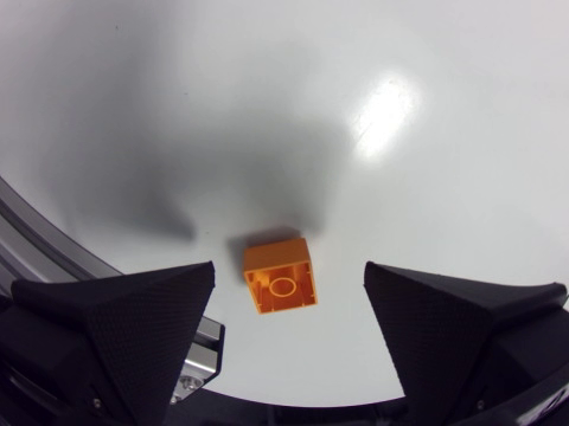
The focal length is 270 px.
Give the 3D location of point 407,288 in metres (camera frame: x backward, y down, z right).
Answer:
(-0.079, 0.025, 0.040)

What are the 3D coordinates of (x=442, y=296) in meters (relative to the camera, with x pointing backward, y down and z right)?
(-0.060, 0.023, 0.041)

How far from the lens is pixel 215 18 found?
0.100m

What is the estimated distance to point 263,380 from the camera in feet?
0.614

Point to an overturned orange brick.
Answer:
[279,275]

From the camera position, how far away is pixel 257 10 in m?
0.099

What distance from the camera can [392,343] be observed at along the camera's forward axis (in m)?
0.089

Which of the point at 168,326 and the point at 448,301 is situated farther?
the point at 168,326

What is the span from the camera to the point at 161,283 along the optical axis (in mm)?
74

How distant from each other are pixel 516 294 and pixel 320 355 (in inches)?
6.18

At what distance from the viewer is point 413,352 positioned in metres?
0.074

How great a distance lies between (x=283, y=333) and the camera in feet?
0.543

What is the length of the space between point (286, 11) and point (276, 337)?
19.0 cm

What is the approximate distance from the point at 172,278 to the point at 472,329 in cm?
8.6

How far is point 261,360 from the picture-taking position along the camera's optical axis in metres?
0.176

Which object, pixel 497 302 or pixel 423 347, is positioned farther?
pixel 423 347

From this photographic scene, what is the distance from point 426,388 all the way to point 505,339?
0.040 m
